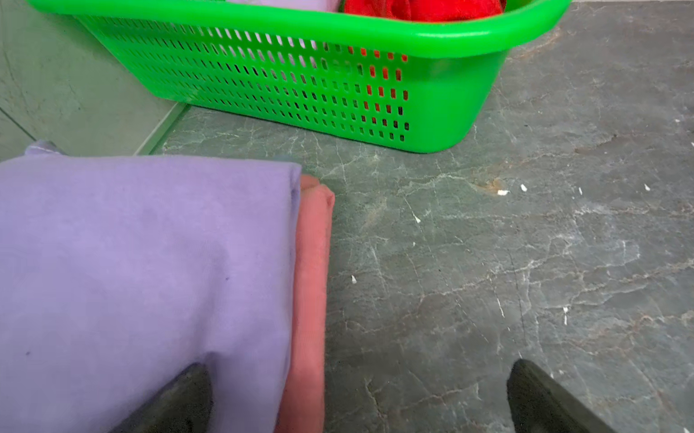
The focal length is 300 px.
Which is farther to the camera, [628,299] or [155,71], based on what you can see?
[155,71]

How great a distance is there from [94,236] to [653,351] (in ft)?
0.76

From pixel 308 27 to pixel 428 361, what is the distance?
157 millimetres

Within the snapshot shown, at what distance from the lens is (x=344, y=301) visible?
16.5cm

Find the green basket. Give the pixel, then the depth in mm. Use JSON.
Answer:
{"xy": [255, 16], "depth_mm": 151}

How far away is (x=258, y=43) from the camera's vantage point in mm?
181

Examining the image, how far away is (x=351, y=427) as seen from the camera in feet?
0.43

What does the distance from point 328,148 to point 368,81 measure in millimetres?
75

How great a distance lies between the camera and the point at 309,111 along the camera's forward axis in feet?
0.72

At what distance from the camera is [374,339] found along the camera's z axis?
151 millimetres

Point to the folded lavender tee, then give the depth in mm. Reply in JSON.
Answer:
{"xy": [90, 260], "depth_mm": 102}

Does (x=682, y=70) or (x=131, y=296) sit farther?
(x=682, y=70)

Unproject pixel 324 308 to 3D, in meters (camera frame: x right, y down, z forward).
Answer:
(-0.008, 0.033, 0.116)

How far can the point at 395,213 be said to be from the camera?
0.20 metres

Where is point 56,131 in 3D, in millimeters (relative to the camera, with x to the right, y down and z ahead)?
(-241, -66, 264)

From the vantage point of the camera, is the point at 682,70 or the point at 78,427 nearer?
the point at 78,427

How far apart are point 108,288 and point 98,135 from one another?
27.2 centimetres

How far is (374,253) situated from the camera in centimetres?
17.9

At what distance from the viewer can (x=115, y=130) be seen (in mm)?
315

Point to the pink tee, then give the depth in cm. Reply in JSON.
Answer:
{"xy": [308, 284], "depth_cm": 11.6}
